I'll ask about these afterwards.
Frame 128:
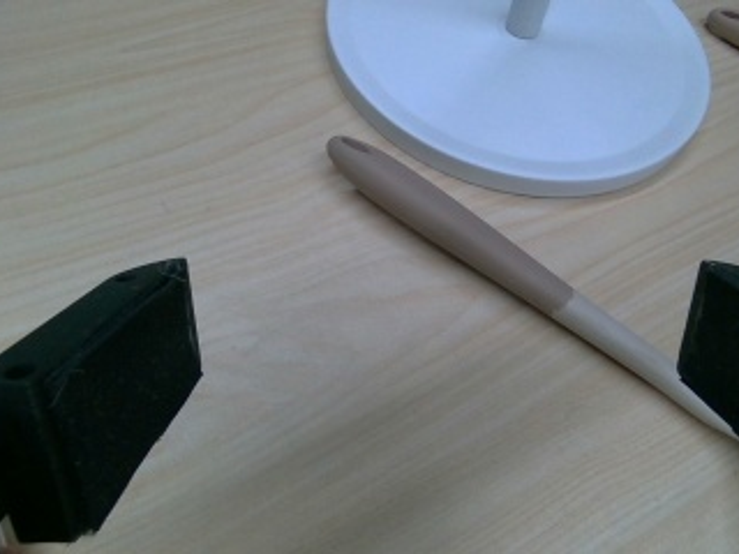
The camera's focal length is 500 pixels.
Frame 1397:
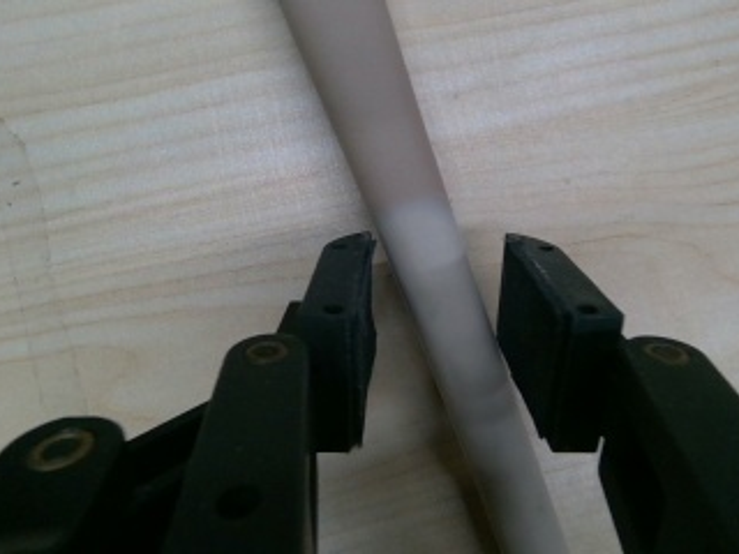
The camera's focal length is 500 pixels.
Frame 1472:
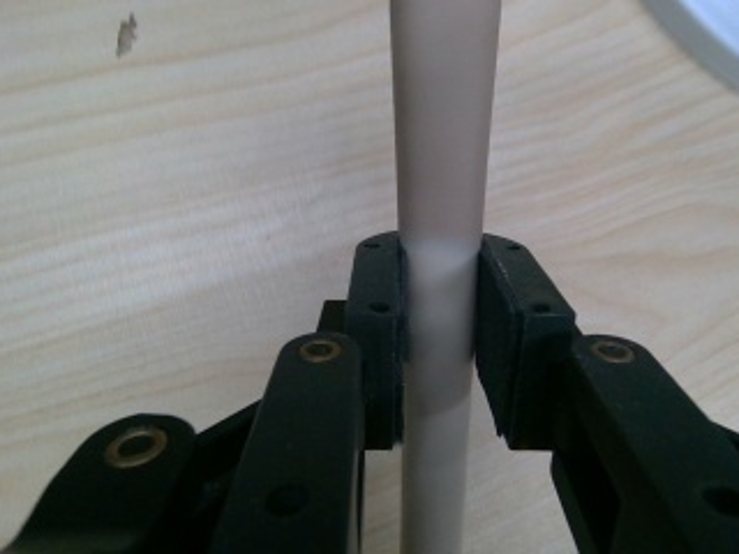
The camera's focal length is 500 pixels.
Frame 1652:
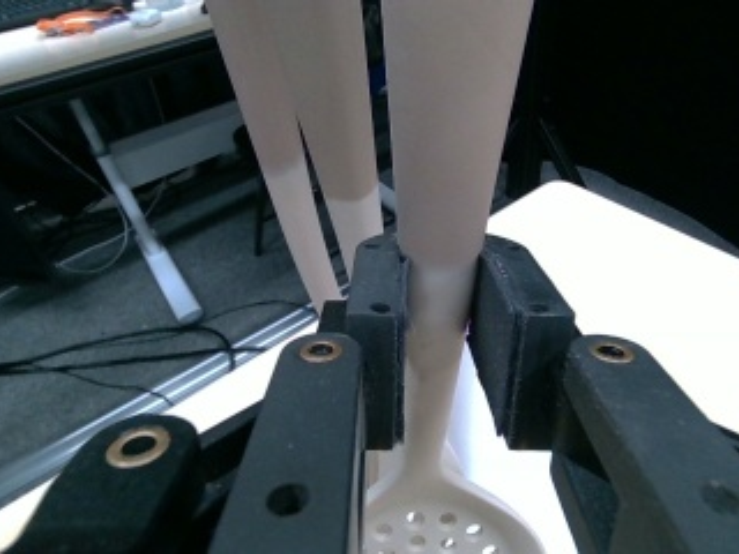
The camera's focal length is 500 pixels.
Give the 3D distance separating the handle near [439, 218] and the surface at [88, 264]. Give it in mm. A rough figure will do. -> 1944 mm.
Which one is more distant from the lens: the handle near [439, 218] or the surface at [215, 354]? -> The surface at [215, 354].
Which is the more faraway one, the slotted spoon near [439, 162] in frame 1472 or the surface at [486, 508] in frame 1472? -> The surface at [486, 508] in frame 1472.
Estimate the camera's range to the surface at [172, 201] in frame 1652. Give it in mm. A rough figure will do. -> 2011 mm.
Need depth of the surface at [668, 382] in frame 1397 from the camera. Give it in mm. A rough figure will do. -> 63 mm.
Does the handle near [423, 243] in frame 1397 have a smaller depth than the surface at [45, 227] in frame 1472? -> Yes.
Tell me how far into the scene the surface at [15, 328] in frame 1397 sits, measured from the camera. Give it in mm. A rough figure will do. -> 119 mm.
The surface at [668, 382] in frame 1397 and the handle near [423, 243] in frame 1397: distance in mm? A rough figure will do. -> 45 mm.
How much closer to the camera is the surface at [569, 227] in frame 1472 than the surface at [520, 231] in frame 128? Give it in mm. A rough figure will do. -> 57 mm.
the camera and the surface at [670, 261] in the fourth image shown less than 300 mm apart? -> No.
